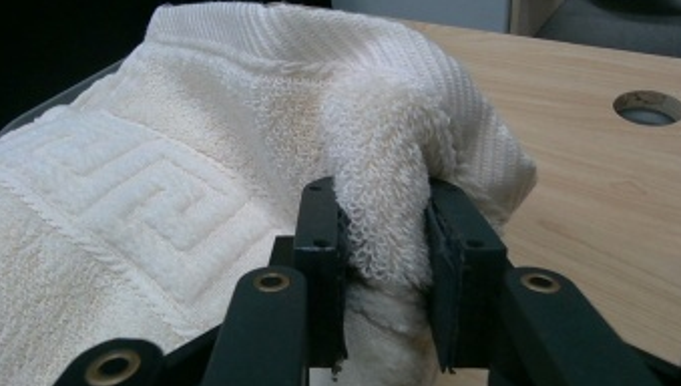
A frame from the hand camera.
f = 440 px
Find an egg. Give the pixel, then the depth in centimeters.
No egg visible.
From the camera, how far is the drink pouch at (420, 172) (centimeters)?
Not in this picture.
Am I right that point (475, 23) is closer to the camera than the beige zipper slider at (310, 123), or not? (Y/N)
Not in the image.
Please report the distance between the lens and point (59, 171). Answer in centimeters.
Approx. 12.2 centimeters.
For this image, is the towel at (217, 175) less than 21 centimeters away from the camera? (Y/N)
Y.
